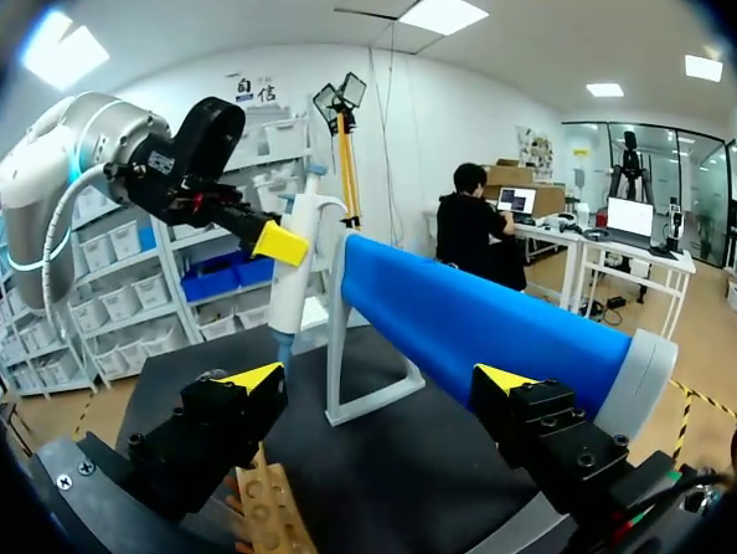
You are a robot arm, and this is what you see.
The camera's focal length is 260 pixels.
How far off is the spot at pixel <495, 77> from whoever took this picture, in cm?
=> 264.5 cm
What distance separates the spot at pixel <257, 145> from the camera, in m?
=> 1.519 m
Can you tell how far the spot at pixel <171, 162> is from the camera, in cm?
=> 15.0 cm
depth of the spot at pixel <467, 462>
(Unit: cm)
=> 24.9 cm
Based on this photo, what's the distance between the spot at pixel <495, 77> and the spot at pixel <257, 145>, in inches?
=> 136.2 in
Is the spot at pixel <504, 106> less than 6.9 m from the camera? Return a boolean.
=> true
